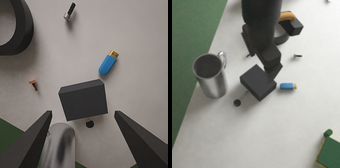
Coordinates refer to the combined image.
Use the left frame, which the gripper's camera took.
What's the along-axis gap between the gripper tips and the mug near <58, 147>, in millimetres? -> 13 millimetres
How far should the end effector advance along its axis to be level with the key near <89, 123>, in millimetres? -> 66 millimetres
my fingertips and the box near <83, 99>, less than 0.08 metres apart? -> yep
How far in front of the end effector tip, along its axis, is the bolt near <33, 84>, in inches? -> 2.5 inches
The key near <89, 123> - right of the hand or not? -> yep
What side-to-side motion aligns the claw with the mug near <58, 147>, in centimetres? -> 3.9 centimetres to the left
